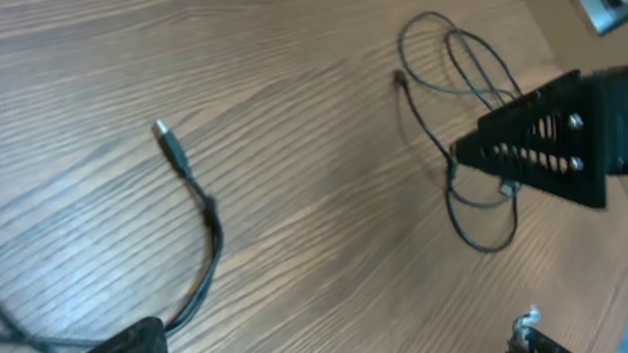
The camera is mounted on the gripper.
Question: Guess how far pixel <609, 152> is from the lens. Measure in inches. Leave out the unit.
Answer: 8.2

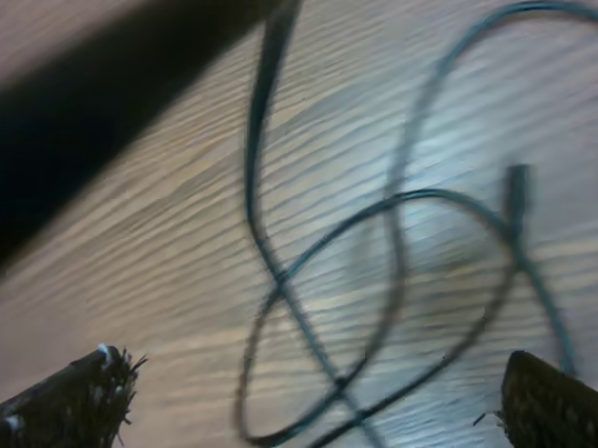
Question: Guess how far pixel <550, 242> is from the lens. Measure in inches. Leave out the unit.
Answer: 8.2

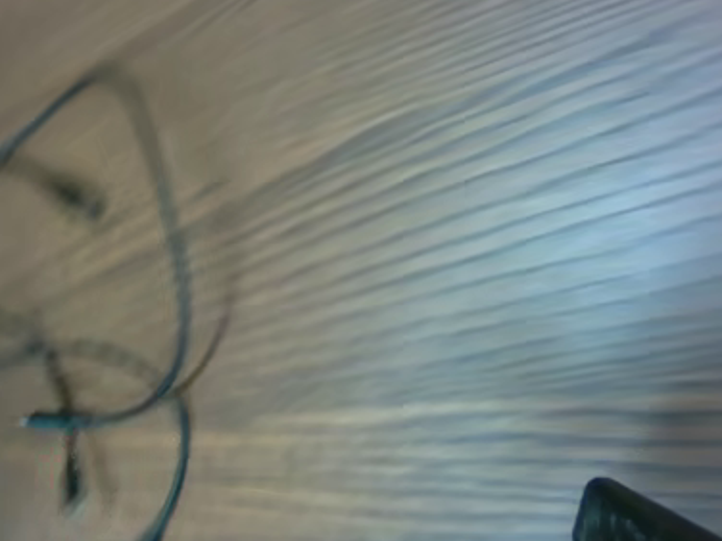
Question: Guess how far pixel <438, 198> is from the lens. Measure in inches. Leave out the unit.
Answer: 10.3

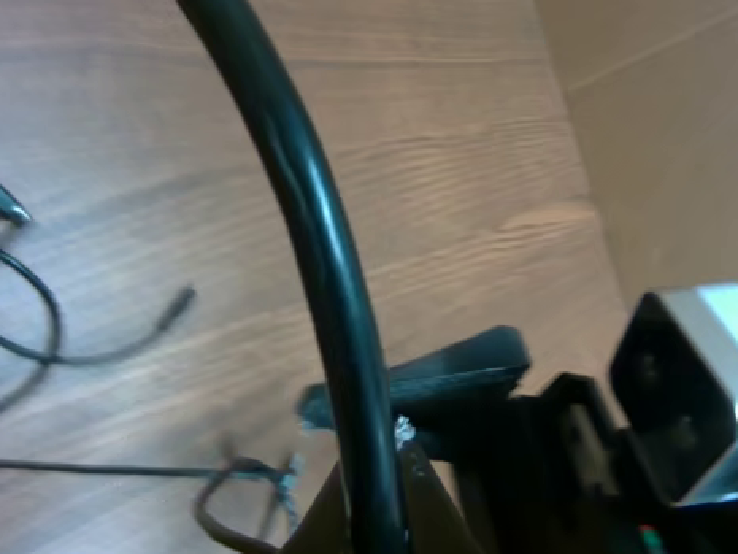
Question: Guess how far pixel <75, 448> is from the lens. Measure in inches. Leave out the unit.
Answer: 12.8

